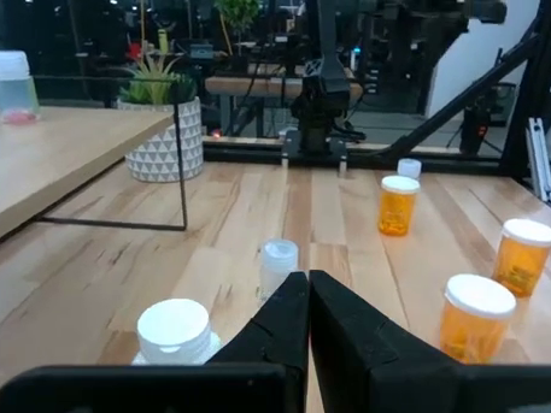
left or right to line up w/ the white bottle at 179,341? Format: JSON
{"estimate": "left"}
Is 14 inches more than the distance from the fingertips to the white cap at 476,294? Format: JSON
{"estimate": true}
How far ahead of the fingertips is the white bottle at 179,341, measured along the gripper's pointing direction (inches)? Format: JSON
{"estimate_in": 2.9}
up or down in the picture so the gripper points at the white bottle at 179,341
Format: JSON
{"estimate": "down"}
